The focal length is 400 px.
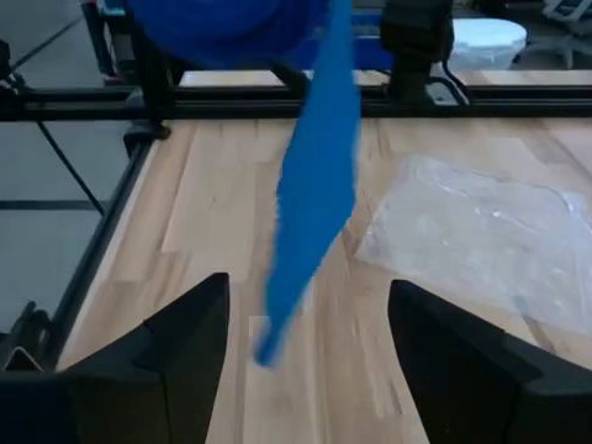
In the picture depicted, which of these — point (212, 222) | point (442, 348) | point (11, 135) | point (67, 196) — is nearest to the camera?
point (442, 348)

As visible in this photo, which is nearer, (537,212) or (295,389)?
(295,389)

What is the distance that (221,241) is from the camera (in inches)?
15.18

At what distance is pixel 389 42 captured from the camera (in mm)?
536

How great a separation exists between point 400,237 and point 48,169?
1.989 m

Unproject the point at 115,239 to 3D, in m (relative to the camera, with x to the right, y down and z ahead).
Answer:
(-0.178, 0.018, 0.381)

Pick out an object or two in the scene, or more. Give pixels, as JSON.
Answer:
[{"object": "roll", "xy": [236, 25]}]

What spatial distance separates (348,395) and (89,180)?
1849 millimetres

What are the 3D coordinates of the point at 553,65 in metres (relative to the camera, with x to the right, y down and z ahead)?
(1.844, -1.123, 2.953)

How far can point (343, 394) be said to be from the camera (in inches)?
10.91

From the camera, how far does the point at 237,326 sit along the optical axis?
0.314 metres

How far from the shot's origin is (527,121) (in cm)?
59.1

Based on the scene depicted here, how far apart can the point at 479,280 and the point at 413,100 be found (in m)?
0.320

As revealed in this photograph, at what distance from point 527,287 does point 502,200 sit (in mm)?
126

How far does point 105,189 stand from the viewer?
5.772 feet

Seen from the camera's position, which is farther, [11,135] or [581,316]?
[11,135]

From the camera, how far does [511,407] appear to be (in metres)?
0.062

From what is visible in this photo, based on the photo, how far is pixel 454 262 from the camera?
375mm
